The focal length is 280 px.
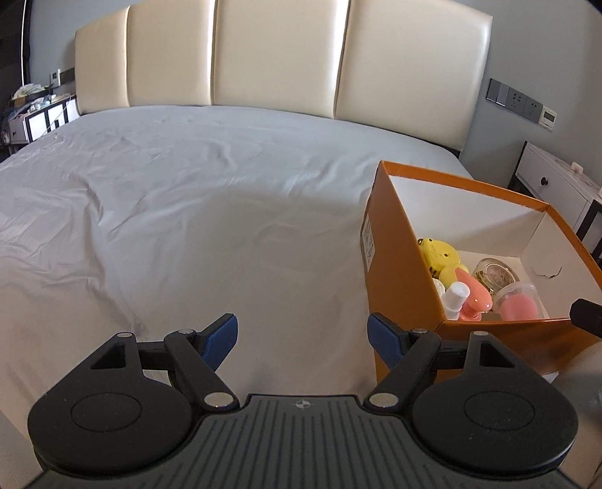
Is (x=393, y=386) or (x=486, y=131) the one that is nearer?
(x=393, y=386)

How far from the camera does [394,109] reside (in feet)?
2.502

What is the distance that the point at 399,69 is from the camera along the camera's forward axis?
677 mm

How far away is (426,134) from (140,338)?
906 mm

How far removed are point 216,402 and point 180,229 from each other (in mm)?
321

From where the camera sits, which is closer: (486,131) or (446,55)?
(446,55)

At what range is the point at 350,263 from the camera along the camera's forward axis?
12.71 inches

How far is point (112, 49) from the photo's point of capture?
772mm

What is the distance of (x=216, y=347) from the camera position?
110 mm

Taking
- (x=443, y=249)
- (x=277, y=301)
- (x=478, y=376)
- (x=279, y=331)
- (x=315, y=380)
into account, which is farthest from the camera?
(x=443, y=249)

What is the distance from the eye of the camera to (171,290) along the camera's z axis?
0.872 feet

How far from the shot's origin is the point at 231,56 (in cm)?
76.5

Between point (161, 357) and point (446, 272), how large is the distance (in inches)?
11.13

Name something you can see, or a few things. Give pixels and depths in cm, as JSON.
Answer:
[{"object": "headboard", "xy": [278, 56], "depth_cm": 74.2}, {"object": "orange box", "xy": [399, 263], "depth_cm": 20.2}]

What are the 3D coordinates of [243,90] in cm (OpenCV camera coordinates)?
(-20.4, -55.1, 83.7)

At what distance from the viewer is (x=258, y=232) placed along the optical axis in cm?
35.1

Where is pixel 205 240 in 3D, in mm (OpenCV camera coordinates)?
(-118, -14, 331)
